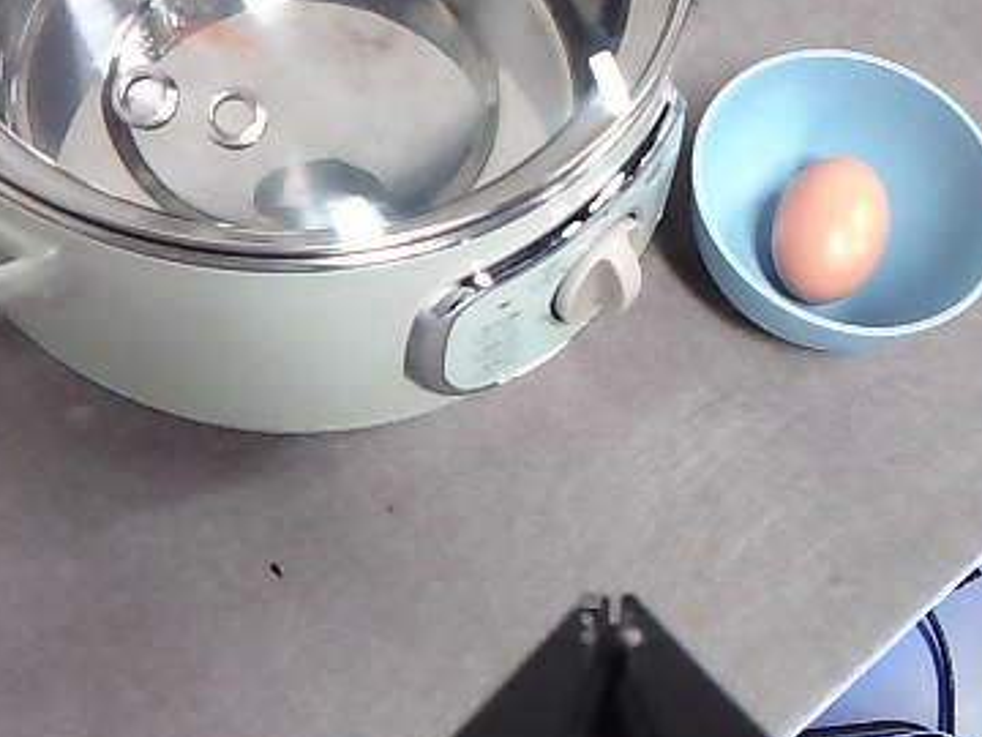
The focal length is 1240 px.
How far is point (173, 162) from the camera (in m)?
0.448
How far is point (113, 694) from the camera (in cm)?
40.1
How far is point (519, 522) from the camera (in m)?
0.442
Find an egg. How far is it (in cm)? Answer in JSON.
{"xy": [836, 208], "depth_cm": 46.7}
